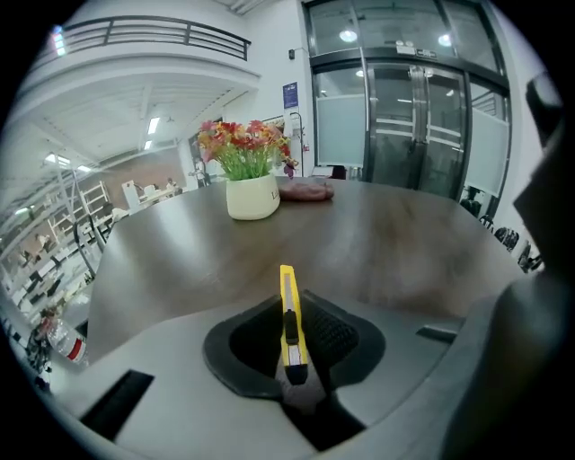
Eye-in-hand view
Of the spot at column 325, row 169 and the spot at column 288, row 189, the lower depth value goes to the spot at column 288, row 189.
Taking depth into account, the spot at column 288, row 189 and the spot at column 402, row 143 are 2.42 m apart.
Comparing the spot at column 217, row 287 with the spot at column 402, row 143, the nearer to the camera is the spot at column 217, row 287.
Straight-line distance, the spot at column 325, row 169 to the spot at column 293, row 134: 0.83 m.
